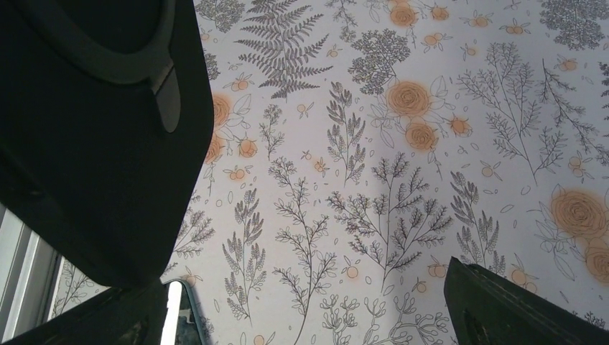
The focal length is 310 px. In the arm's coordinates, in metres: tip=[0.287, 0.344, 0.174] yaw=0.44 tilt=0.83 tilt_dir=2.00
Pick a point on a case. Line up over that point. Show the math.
Case: at (86, 129)
Going straight down, the gripper lands at: (312, 293)
Offset right in the image ≈ -0.039 m
Offset up in the image ≈ 0.023 m
Image right, in the arm's axes = (cos(yaw), sin(yaw)) = (cos(0.44), sin(0.44)) = (0.905, 0.426)
Image up, in the arm's axes = (-sin(yaw), cos(yaw)) = (-0.426, 0.905)
Move = offset right × image right + offset up × image up = -0.039 × (0.905, 0.426) + 0.023 × (-0.426, 0.905) = (-0.045, 0.004) m
Goal = tip + move = (0.287, 0.344) + (-0.045, 0.004) = (0.242, 0.348) m
Distance to move = √((-0.045)² + 0.004²) = 0.045 m
Already lined up (within 0.02 m)? 0.045 ≥ 0.02, so no
